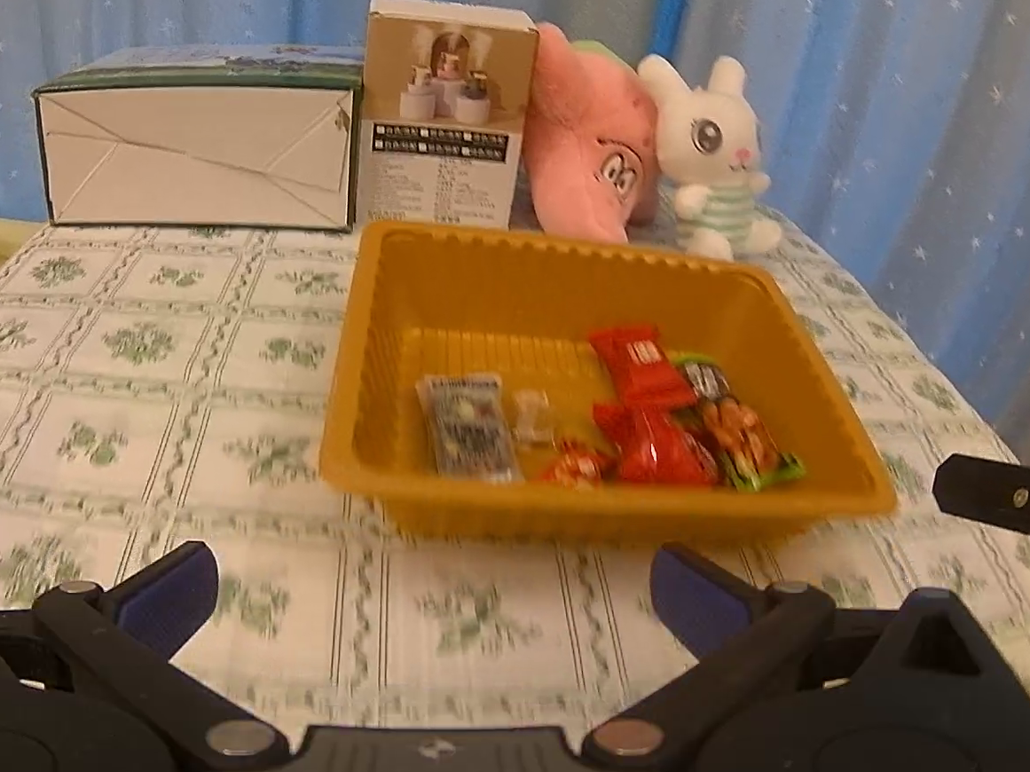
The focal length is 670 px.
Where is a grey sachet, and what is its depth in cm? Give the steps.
Location: (464, 426)
Endpoints: (431, 437), (506, 420)
Size in the image = √((506 − 431)² + (437 − 420)²) = 77 px
Physical size ≈ 4.1 cm
Depth = focal length × physical size / size in the image = 670 × 4.1 / 77 = 35.7 cm
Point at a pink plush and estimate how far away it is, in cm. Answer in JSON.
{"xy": [595, 146], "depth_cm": 53.0}
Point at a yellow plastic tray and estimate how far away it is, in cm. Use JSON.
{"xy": [401, 482], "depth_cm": 25.0}
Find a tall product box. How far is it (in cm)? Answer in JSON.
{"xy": [444, 114], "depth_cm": 50.1}
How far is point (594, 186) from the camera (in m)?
0.520
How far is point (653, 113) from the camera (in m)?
0.529
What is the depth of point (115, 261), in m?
0.471
